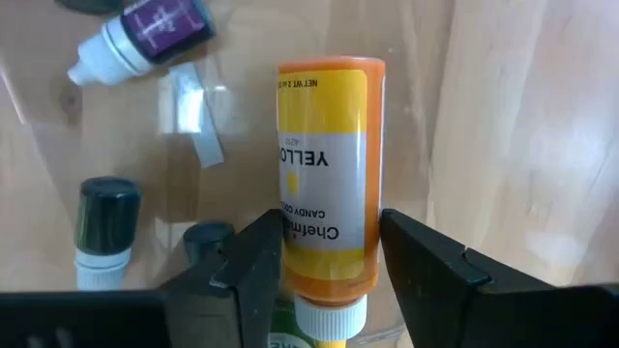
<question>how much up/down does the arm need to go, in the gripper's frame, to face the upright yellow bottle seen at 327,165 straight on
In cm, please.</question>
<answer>2.6 cm up.</answer>
